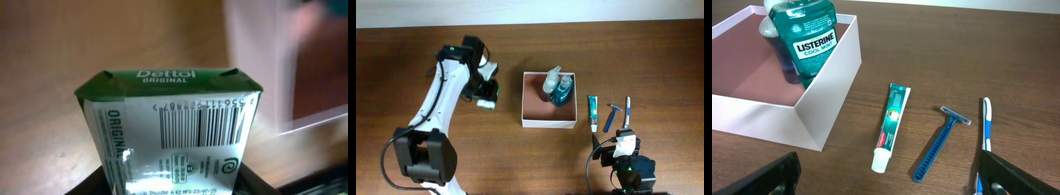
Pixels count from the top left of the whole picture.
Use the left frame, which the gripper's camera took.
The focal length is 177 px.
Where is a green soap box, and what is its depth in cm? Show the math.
Position in the image: (169, 124)
Endpoints: (89, 131), (248, 131)
Apparent size = 248 - 89 = 159 px
True size ~ 5.0 cm
Distance = focal length * true size / apparent size = 177 * 5.0 / 159 = 5.6 cm
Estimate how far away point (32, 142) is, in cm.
22.7
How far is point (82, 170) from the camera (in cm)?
25.9
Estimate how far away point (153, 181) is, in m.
0.066
